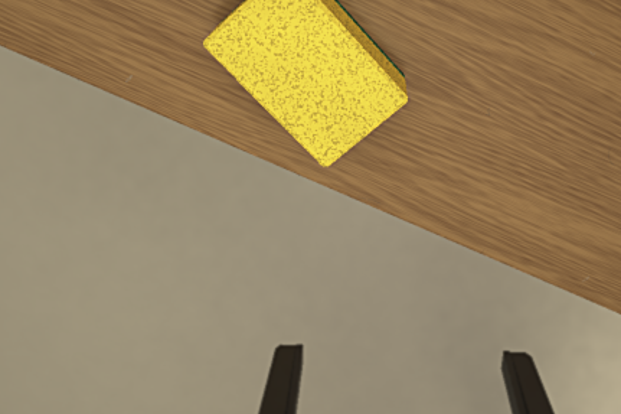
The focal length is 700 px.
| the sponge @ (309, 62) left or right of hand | left |
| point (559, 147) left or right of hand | right |
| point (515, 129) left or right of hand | right |
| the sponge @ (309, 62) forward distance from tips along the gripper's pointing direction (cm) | 20.8 |
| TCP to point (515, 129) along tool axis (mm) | 246 |
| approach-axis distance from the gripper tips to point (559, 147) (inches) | 9.7 |
